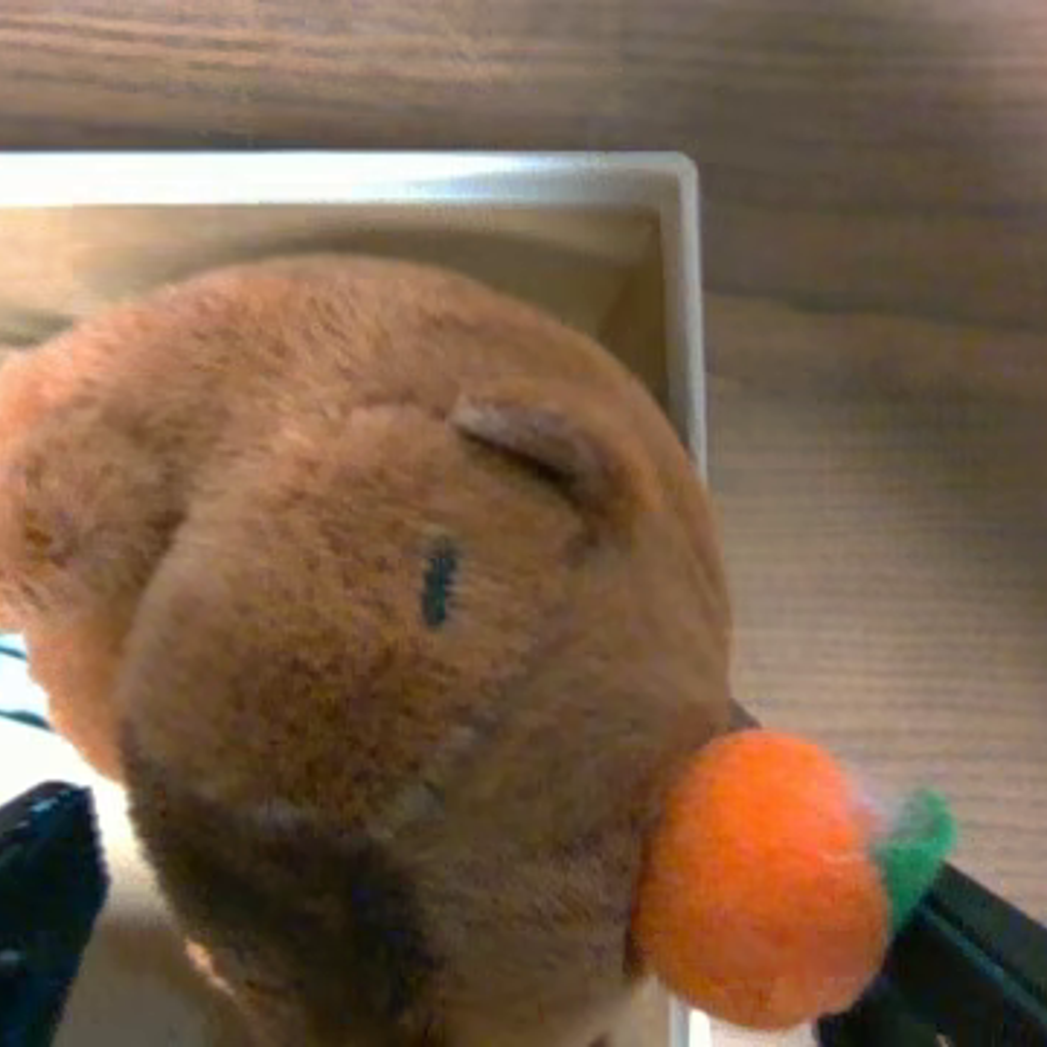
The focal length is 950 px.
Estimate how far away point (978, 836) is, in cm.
22.1
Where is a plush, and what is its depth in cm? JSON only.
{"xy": [324, 524], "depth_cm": 9.0}
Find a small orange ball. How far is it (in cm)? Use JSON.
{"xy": [766, 911], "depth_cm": 7.3}
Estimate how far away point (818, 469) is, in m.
0.23
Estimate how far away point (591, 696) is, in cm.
8.5
